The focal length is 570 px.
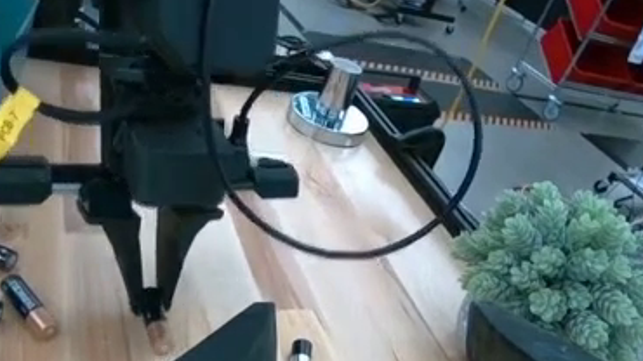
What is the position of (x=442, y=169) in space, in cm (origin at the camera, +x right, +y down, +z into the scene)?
(59.6, -5.0, 279.9)

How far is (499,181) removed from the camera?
2.905m

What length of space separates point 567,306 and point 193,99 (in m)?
0.255

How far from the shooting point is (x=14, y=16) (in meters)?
0.551

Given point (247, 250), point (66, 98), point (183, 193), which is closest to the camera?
point (183, 193)

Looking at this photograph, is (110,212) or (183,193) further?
(110,212)

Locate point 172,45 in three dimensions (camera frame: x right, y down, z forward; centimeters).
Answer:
(-6.5, -5.8, 25.0)

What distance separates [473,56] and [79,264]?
14.680 feet

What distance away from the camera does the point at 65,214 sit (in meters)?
0.419

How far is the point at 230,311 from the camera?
0.387 m

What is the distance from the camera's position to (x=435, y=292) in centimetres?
48.3

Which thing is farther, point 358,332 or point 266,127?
point 266,127

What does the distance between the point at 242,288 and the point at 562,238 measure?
22.4cm

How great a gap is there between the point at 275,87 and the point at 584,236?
46.4 centimetres

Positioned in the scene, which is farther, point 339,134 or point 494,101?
point 494,101

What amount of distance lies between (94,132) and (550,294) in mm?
414

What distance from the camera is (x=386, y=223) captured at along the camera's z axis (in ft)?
1.820

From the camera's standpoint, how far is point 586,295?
0.347m

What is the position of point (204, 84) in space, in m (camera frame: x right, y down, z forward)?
(-0.053, -0.043, 0.256)

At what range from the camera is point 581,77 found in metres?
3.934

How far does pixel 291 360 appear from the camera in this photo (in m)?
0.359

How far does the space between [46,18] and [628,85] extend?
13.915 feet

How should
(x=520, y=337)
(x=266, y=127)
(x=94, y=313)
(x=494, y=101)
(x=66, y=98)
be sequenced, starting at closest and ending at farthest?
(x=520, y=337)
(x=94, y=313)
(x=66, y=98)
(x=266, y=127)
(x=494, y=101)
